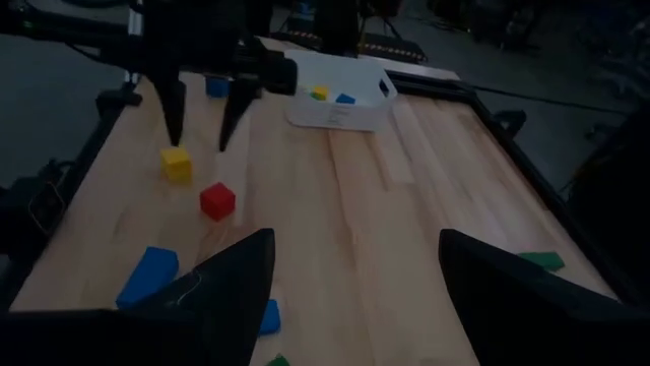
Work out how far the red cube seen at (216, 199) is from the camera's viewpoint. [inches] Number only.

15.5

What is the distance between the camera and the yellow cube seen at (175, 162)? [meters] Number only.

0.423

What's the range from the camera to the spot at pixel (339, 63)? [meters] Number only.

0.644

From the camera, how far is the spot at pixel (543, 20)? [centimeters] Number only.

455.6

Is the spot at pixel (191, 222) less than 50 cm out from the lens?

Yep

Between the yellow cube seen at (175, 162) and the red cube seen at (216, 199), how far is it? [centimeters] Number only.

8.4

